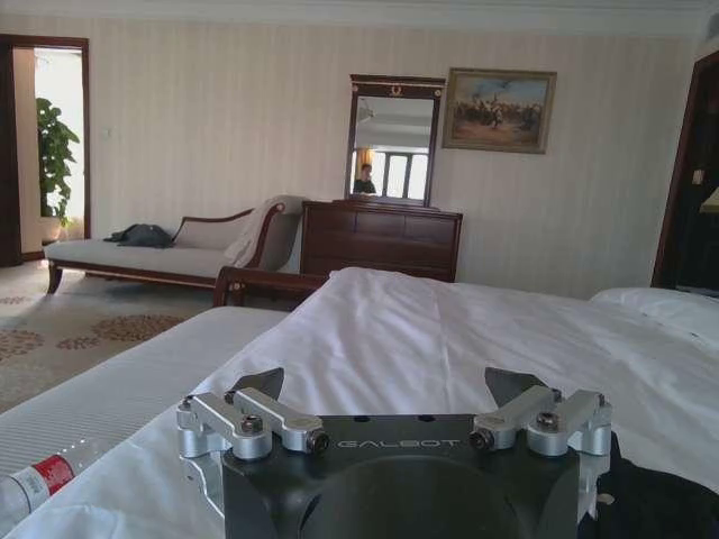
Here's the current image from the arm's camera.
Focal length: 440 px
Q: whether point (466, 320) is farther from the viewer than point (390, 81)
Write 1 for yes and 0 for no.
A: 0
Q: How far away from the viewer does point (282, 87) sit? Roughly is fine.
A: In camera coordinates, point (282, 87) has a depth of 3.7 metres.
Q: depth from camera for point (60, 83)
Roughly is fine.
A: Relative to the camera, point (60, 83) sits at a depth of 4.2 metres.
